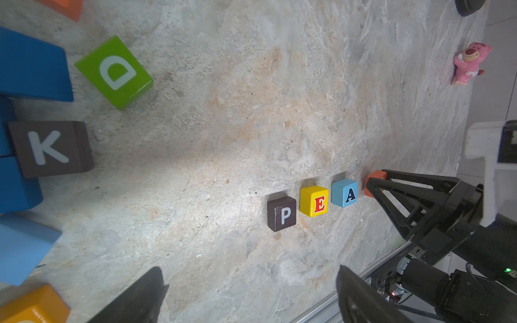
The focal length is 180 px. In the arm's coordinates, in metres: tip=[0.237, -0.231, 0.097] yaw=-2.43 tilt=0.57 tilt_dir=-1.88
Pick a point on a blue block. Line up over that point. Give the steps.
Blue block: at (42, 55)
Going straight down, the gripper lands at: (207, 212)
Gap right in the image ≈ -0.090 m
Gap up in the image ≈ 0.109 m
Image right, in the arm's axes = (cos(yaw), sin(yaw)) = (cos(-2.43), sin(-2.43)) = (-0.757, -0.653)
Image up, in the arm's axes = (-sin(yaw), cos(yaw)) = (0.653, -0.757)
Move = gap right * image right + gap up * image up = -0.090 * (-0.757, -0.653) + 0.109 * (0.653, -0.757) = (0.139, -0.024) m
Goal = tip + move = (0.237, -0.231) + (0.139, -0.024) = (0.376, -0.255) m
Distance to move = sqrt(0.139^2 + (-0.024)^2) = 0.141 m
Lined up before moving (within 0.02 m)? 0.141 >= 0.02, so no
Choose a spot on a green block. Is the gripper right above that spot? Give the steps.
Green block: at (110, 66)
Going straight down, the gripper lands at: (207, 212)
Gap right in the image ≈ -0.058 m
Gap up in the image ≈ 0.106 m
Image right, in the arm's axes = (cos(yaw), sin(yaw)) = (cos(-2.43), sin(-2.43)) = (-0.757, -0.653)
Image up, in the arm's axes = (-sin(yaw), cos(yaw)) = (0.653, -0.757)
Move = gap right * image right + gap up * image up = -0.058 * (-0.757, -0.653) + 0.106 * (0.653, -0.757) = (0.113, -0.042) m
Goal = tip + move = (0.237, -0.231) + (0.113, -0.042) = (0.350, -0.273) m
Distance to move = sqrt(0.113^2 + (-0.042)^2) = 0.121 m
Lined up (within 0.02 m)? 0.121 >= 0.02, so no
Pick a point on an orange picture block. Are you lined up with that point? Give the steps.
Orange picture block: at (377, 174)
Going straight down, the gripper lands at: (207, 212)
Gap right in the image ≈ 0.257 m
Gap up in the image ≈ 0.010 m
Image right, in the arm's axes = (cos(yaw), sin(yaw)) = (cos(-2.43), sin(-2.43)) = (-0.757, -0.653)
Image up, in the arm's axes = (-sin(yaw), cos(yaw)) = (0.653, -0.757)
Move = gap right * image right + gap up * image up = 0.257 * (-0.757, -0.653) + 0.010 * (0.653, -0.757) = (-0.188, -0.175) m
Goal = tip + move = (0.237, -0.231) + (-0.188, -0.175) = (0.049, -0.406) m
Distance to move = sqrt((-0.188)^2 + (-0.175)^2) = 0.257 m
Lined up (within 0.02 m)? 0.257 >= 0.02, so no
